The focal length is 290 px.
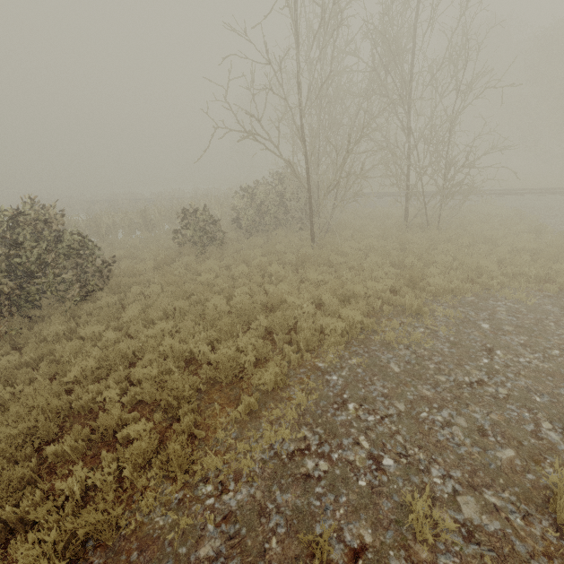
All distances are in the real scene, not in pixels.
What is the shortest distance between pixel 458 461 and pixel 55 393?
23.5 ft

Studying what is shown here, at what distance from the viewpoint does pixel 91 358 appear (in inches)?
239

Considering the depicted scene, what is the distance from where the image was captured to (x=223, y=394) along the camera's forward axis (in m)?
5.56

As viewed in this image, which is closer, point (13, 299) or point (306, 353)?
point (306, 353)

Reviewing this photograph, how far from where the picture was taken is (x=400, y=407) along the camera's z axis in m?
4.97

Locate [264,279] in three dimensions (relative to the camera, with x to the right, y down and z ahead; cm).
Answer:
(-58, -10, 978)

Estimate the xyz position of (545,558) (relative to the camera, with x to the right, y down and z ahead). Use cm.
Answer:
(280, 294, 307)

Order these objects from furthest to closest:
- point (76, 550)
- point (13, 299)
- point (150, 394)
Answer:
1. point (13, 299)
2. point (150, 394)
3. point (76, 550)

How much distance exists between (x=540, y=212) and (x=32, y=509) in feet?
72.9

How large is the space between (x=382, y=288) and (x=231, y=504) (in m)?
6.58

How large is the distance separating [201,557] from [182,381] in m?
2.64

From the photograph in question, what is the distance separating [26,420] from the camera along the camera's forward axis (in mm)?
4689

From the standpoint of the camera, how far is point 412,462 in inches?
161

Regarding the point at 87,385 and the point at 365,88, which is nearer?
the point at 87,385

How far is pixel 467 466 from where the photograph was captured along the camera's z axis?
13.1ft

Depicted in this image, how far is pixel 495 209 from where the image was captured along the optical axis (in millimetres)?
16295

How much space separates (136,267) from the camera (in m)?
11.2

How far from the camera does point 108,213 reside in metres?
18.1

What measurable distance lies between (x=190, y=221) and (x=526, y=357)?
41.2ft

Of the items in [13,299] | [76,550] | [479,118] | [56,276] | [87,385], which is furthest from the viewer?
[479,118]

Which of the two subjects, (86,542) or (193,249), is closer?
(86,542)

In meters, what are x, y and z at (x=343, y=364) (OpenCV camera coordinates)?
(1.31, 1.74, 6.08)

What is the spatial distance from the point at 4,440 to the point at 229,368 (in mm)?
3657
